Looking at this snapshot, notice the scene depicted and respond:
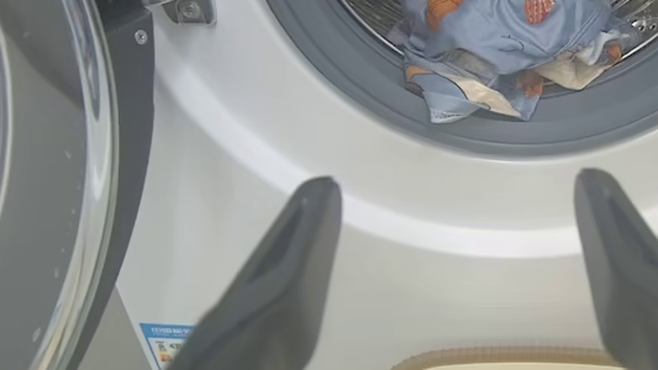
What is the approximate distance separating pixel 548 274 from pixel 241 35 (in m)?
0.28

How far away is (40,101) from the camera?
0.783 feet

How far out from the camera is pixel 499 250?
44.4 centimetres

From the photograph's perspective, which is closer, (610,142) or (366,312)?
(610,142)

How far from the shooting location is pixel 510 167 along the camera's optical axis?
41.6 centimetres

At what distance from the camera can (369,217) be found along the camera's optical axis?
17.69 inches

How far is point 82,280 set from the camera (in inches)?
9.29

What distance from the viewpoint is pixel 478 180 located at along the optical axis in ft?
1.40

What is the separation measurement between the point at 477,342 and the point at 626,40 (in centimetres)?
27.6

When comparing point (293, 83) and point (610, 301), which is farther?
point (293, 83)

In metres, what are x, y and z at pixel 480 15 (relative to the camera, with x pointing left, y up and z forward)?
(-0.104, 0.119, 0.407)

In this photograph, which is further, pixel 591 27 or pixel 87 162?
pixel 591 27

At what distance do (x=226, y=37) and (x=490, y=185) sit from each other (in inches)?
8.02

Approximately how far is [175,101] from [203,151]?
1.49 inches

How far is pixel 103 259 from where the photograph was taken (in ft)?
0.78

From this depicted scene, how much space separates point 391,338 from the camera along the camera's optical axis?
0.52 metres

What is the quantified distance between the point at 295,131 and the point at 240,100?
0.134ft

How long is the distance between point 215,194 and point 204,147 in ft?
0.13

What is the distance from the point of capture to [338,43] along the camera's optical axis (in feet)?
1.25

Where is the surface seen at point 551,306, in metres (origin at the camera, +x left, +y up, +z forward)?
(-0.174, -0.098, 0.467)

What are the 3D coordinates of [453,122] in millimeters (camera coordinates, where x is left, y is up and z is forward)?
(-82, 41, 401)

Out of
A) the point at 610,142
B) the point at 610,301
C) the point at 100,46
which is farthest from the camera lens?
the point at 610,142

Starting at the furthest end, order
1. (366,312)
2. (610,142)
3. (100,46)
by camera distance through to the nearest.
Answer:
(366,312) > (610,142) > (100,46)
